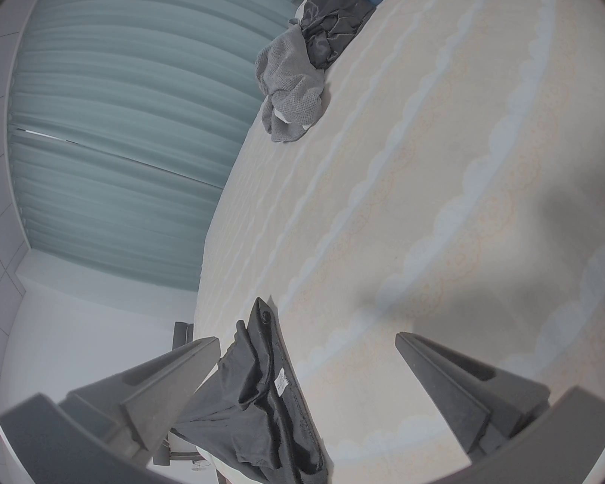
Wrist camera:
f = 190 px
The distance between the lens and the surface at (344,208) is 167mm.
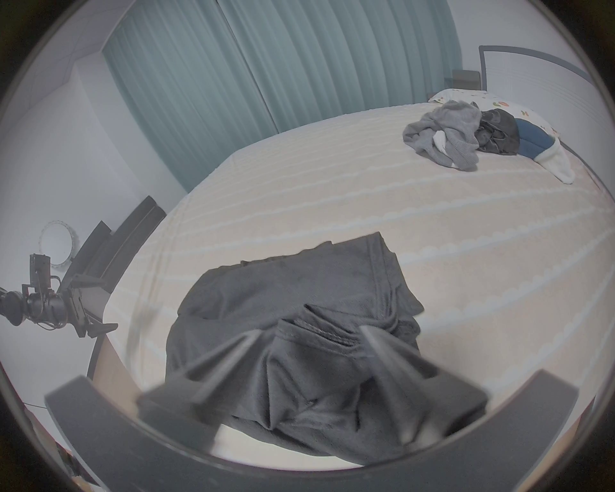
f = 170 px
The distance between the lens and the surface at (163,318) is 244mm.
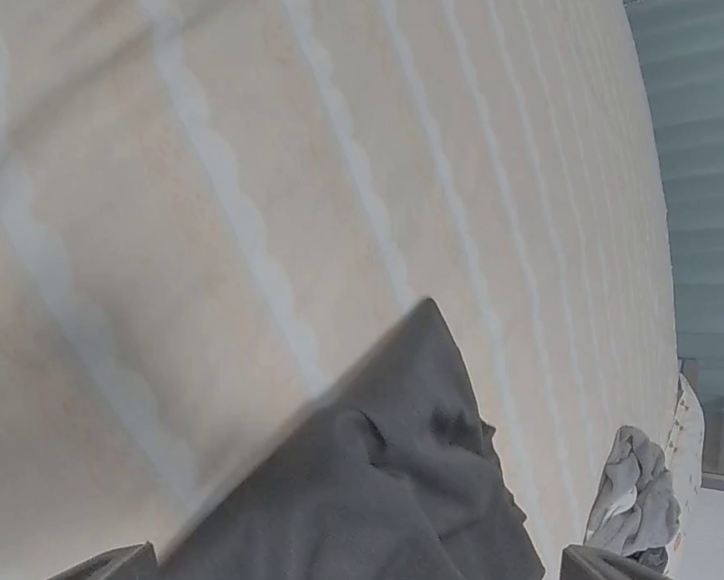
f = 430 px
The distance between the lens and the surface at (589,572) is 70mm.
